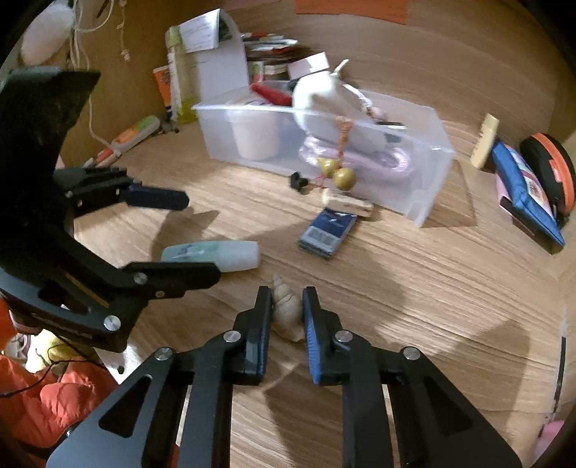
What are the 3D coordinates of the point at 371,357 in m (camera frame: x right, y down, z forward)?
(0.029, 0.039, 0.062)

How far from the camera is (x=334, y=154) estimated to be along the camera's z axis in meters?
0.176

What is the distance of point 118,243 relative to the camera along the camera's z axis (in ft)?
0.557

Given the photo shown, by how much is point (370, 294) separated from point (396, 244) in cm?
5.3

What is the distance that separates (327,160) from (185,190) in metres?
0.147

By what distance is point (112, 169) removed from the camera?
13.8 cm

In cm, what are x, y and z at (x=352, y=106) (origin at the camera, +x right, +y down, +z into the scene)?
(6.1, -12.1, 16.9)

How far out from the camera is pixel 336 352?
2.77 inches

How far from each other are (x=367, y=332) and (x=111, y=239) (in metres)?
0.237

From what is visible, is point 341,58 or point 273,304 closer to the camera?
point 273,304

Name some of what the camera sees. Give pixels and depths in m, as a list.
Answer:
- cream spiral shell [286, 310]: 0.107 m

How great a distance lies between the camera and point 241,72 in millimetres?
289

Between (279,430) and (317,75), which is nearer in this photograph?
(279,430)

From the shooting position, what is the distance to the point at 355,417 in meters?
0.040

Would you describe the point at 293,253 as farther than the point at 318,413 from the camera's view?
Yes

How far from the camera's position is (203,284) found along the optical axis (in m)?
0.122

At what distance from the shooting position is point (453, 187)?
21.7 cm

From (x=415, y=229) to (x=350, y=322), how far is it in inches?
4.25
